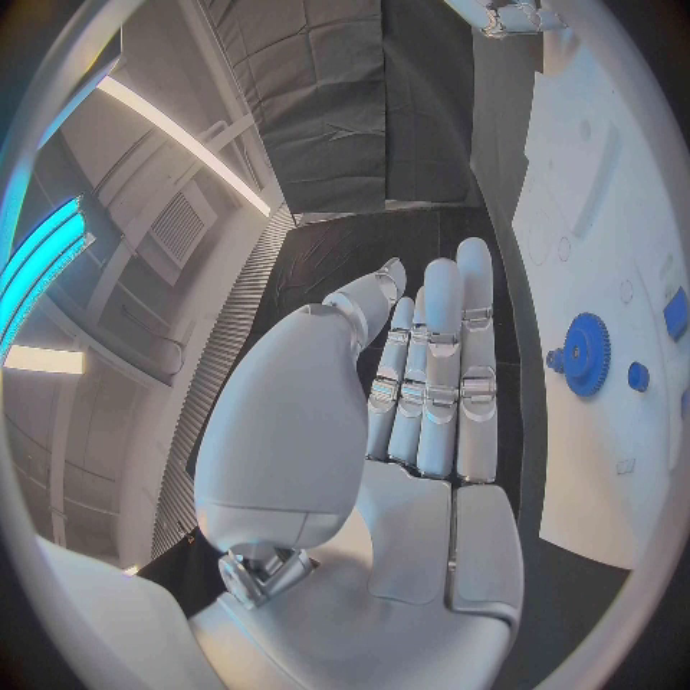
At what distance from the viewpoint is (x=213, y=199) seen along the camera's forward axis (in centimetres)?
153.0

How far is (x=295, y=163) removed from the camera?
3.198ft

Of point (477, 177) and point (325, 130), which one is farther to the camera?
point (325, 130)

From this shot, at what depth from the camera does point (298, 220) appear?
139.8 centimetres

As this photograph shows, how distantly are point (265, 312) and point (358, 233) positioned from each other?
0.66 m

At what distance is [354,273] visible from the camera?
0.96 m

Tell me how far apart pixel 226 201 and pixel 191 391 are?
167.3 cm

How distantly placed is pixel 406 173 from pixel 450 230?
1.156 feet

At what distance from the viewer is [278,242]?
4.578 ft

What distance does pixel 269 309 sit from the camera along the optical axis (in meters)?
1.07

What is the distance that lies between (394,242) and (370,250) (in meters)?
0.14

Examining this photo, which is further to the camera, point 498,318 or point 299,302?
point 299,302

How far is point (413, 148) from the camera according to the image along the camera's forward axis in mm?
775

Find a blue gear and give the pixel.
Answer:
[585, 355]

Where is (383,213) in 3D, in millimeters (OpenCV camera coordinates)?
(213, -659, 1090)

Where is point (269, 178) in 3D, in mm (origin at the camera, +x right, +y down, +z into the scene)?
(-1100, -1882, 2228)

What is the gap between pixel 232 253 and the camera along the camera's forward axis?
1548 millimetres
